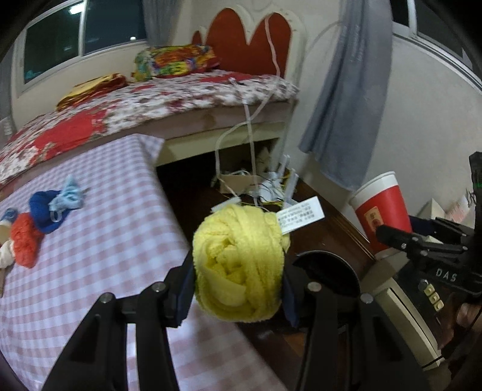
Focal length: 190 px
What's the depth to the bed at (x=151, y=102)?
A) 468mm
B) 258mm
A) 468mm
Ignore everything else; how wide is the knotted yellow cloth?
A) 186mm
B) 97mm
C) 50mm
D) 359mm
C) 50mm
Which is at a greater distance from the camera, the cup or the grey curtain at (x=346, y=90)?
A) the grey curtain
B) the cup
A) the grey curtain
